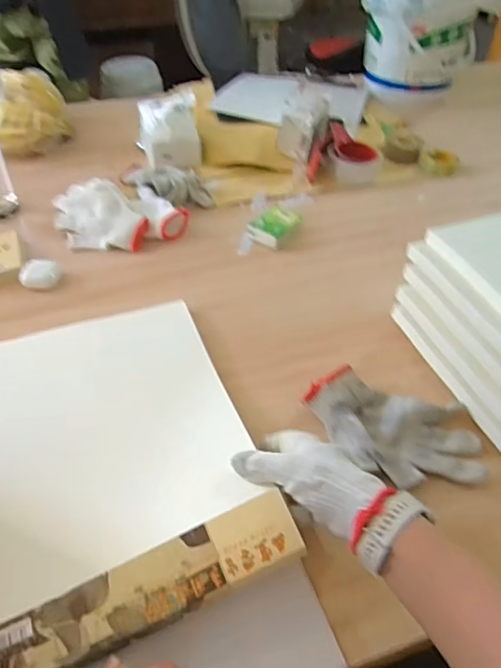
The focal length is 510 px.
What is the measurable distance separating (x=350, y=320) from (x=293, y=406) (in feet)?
0.495

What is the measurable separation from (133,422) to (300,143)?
0.637 metres

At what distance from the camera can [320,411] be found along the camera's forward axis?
547 mm

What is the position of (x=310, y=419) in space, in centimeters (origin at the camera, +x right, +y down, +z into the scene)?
(6.6, 9.5, 56.5)

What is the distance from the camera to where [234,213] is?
840 millimetres

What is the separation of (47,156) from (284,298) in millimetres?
597

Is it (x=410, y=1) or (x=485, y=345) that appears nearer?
(x=485, y=345)

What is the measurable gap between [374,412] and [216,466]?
190 millimetres

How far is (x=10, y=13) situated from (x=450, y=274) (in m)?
1.899

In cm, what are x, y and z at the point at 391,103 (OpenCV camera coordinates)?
(32.9, -53.6, 117.8)

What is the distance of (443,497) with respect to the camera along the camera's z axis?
0.493m

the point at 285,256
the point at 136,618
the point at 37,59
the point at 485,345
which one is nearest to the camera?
the point at 136,618

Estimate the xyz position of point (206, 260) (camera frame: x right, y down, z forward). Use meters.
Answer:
(-0.066, -0.109, 0.757)

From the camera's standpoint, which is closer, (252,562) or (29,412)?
(252,562)

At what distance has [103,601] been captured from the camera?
387 millimetres

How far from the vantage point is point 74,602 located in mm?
389

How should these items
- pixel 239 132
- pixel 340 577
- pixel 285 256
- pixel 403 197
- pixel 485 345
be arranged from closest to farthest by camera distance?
1. pixel 340 577
2. pixel 485 345
3. pixel 285 256
4. pixel 403 197
5. pixel 239 132

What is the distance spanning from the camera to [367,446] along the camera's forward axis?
0.510 meters

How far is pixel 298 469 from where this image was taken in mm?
411

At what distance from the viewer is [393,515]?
0.374 metres

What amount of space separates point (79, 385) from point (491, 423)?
1.431ft

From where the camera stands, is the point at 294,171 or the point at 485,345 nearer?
the point at 485,345

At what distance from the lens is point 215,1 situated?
117.3 centimetres
